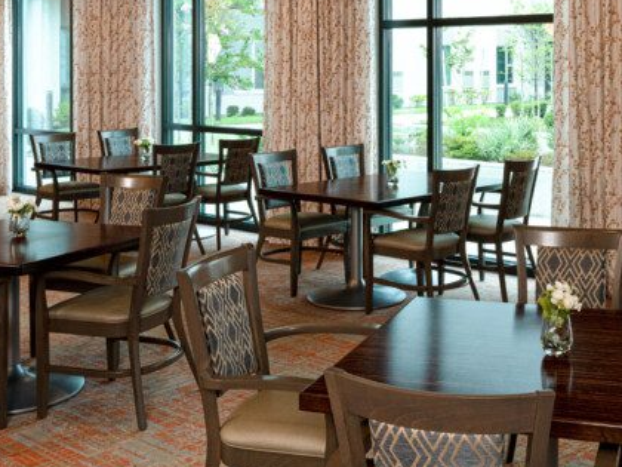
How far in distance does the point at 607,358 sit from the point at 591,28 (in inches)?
157

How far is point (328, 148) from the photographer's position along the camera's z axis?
285 inches

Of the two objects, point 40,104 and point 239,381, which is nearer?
point 239,381

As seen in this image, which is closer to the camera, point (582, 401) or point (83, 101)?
point (582, 401)

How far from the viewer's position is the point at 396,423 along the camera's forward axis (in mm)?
2058

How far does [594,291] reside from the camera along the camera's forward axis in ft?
12.2

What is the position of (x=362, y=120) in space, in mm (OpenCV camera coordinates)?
(426, -931, 7878)

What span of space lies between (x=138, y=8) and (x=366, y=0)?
312cm

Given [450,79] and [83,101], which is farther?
[83,101]

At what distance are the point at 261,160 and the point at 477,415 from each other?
204 inches

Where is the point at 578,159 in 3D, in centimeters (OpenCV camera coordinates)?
(185, -51, 646)

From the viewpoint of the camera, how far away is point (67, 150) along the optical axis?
8.91 metres

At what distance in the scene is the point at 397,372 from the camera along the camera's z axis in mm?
2758

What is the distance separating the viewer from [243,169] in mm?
8274

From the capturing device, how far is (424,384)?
265cm

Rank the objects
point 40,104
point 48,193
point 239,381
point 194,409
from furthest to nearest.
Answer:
point 40,104 → point 48,193 → point 194,409 → point 239,381

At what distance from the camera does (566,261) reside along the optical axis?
376 cm

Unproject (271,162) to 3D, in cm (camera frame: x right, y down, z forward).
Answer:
(-28, -53, 714)

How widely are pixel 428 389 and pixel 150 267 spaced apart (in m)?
2.14

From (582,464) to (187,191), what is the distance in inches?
196

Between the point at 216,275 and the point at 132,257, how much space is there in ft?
9.34

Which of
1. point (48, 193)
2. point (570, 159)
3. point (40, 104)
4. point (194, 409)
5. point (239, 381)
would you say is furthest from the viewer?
point (40, 104)

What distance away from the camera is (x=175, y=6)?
32.5 feet
